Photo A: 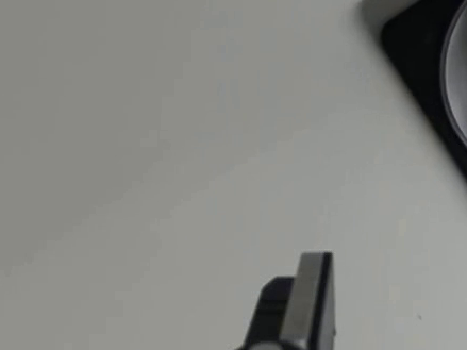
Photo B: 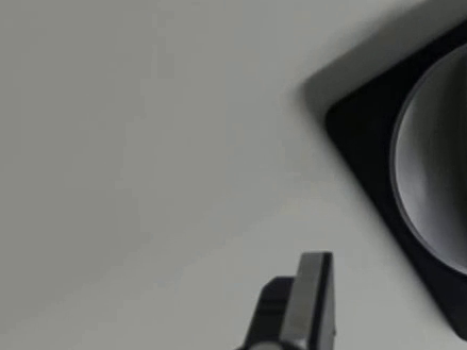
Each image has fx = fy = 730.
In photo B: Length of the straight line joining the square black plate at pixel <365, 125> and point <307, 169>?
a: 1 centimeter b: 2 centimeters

b

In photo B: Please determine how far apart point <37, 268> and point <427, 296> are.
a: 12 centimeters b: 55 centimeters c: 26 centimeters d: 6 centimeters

a

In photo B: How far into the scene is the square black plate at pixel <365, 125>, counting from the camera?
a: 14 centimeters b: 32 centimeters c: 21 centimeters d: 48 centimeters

c

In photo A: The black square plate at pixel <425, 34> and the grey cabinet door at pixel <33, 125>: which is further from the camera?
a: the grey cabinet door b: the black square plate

a

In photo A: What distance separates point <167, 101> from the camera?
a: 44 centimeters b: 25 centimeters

b

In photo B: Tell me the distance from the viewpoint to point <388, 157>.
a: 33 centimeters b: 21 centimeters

b

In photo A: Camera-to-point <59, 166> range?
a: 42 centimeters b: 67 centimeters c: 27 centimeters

c

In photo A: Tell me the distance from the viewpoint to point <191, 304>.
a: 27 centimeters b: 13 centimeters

a

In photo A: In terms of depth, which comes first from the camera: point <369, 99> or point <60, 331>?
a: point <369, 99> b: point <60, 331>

a

